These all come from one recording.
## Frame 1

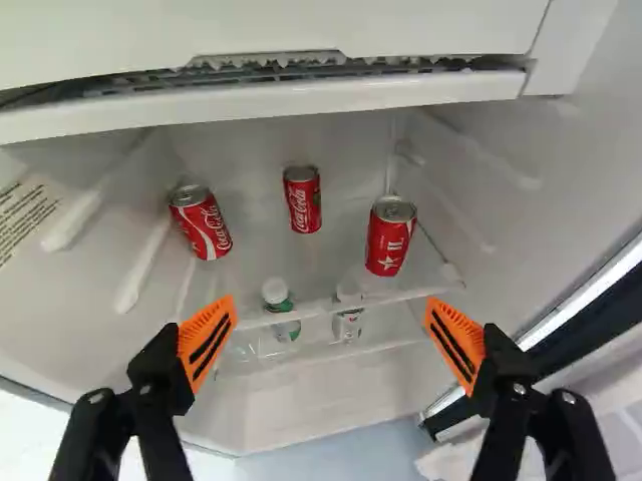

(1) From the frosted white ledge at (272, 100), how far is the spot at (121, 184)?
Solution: 212 mm
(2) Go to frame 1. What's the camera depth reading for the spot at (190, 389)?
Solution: 121 mm
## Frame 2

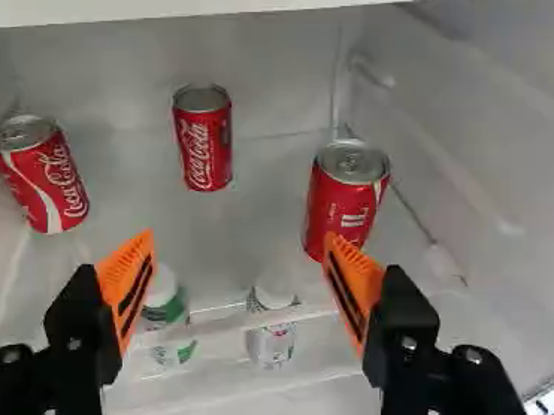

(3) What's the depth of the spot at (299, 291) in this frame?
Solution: 364 mm
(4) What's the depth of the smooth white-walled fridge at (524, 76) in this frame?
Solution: 238 mm
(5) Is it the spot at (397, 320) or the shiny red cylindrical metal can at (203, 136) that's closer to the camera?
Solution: the spot at (397, 320)
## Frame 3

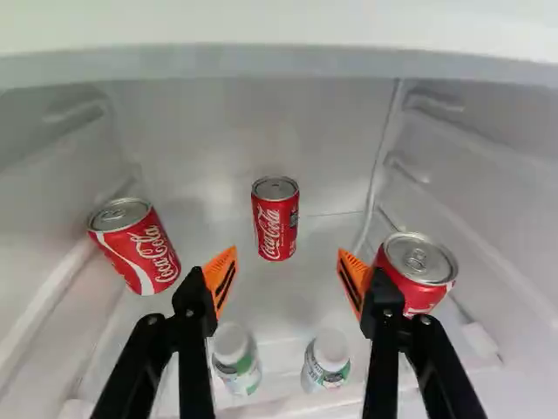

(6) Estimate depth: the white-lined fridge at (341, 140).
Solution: 312 mm
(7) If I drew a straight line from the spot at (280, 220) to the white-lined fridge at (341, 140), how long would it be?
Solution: 166 mm
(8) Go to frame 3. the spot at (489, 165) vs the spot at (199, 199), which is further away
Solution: the spot at (199, 199)
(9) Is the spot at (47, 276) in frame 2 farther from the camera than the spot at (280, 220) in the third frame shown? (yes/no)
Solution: yes
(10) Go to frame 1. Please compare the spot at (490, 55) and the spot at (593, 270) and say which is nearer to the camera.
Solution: the spot at (490, 55)
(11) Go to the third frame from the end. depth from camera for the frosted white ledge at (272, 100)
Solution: 145 mm
